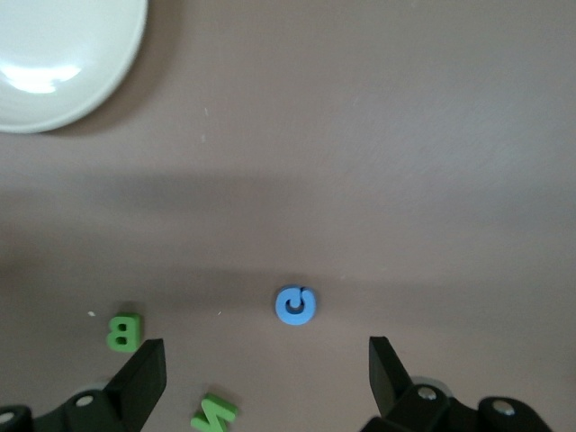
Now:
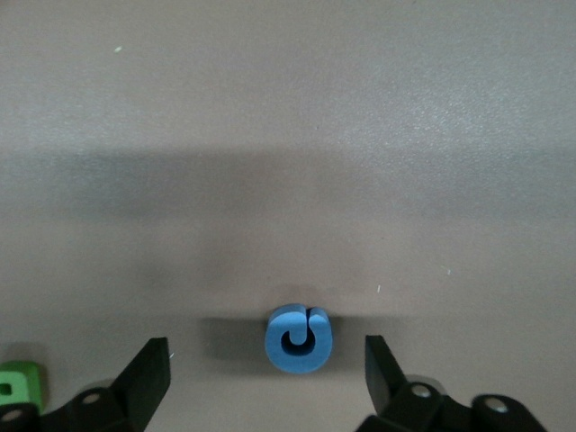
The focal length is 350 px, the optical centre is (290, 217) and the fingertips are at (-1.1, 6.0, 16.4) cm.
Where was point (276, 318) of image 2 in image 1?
[283, 291]
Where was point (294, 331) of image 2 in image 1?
[293, 299]
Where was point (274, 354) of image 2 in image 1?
[281, 312]
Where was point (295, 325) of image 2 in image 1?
[293, 296]
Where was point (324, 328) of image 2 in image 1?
[310, 298]
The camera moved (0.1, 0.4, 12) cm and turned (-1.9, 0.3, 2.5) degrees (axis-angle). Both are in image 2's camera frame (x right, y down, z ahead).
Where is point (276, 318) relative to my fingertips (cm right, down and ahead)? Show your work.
In image 1: (283, 291)
Lens distortion: small
Without the rotation = (283, 291) rotated by (1.9, -0.3, -2.5) degrees = (284, 279)
Disparity in y = 279 − 318 = -39 px
Pixels from centre = 279 − 217 = 62 px
Depth = (focal length × move down − pixels from centre × move ahead) ÷ disparity = (350 × 0.4 − 62 × 12) ÷ (-39) = (140 − 744) ÷ (-39) = -604 ÷ (-39) = 15.5 cm
Right of the camera = (x − centre x) × depth ÷ focal length = (276 − 290) × 15.5 ÷ 350 = -0.6 cm
Down from the camera = (y − centre y) × depth ÷ focal length = (318 − 217) × 15.5 ÷ 350 = 4.5 cm
Offset = (right, down, depth) − fingertips = (-0.6, 4.5, 15.5) − (-1.1, 6.0, 16.4) = (0.5, -1.5, -0.9) cm
Between the fingers? maybe
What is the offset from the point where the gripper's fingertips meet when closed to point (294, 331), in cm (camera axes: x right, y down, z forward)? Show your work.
In image 1: (293, 299)
Lens distortion: small
Without the rotation = (293, 299) rotated by (1.9, -0.3, -2.5) degrees = (294, 287)
Disparity in y = 287 − 331 = -44 px
Pixels from centre = 287 − 217 = 70 px
Depth = (focal length × move down − pixels from centre × move ahead) ÷ disparity = (350 × 0.4 − 70 × 12) ÷ (-44) = (140 − 840) ÷ (-44) = -700 ÷ (-44) = 15.9 cm
Right of the camera = (x − centre x) × depth ÷ focal length = (294 − 290) × 15.9 ÷ 350 = 0.2 cm
Down from the camera = (y − centre y) × depth ÷ focal length = (331 − 217) × 15.9 ÷ 350 = 5.2 cm
Offset = (right, down, depth) − fingertips = (0.2, 5.2, 15.9) − (-1.1, 6.0, 16.4) = (1.3, -0.8, -0.5) cm
Between the fingers? yes
